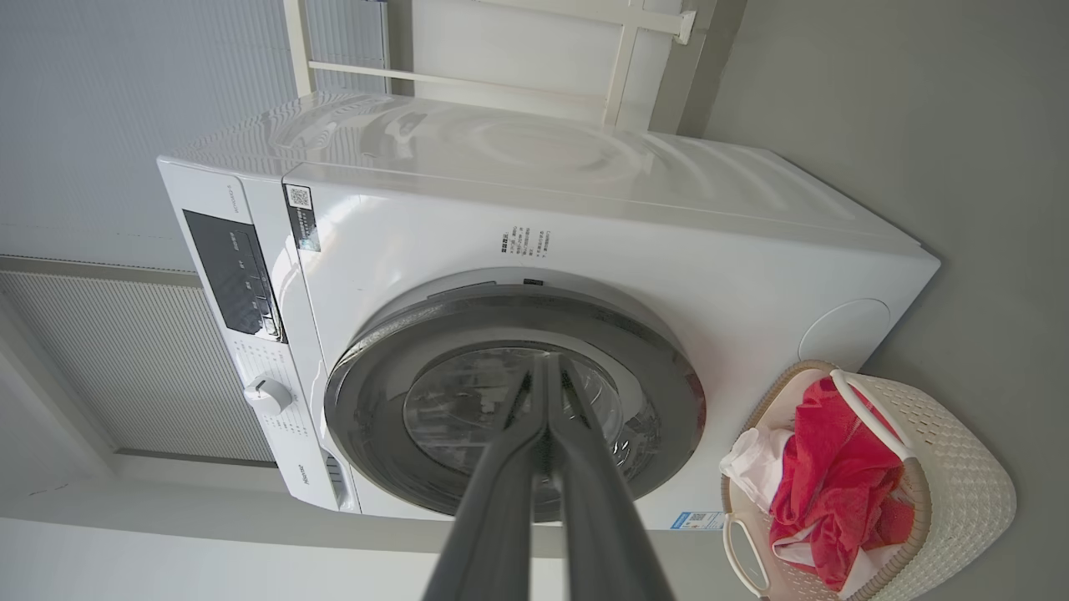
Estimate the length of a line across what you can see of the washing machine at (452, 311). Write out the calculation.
Actual span ≈ 79.9 cm
Edge pixels: (206, 292), (877, 344)
Span in the image = √((877 - 206)² + (344 - 292)²) = 673 px
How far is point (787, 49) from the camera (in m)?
0.748
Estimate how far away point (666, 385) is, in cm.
47.0
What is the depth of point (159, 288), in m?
1.343
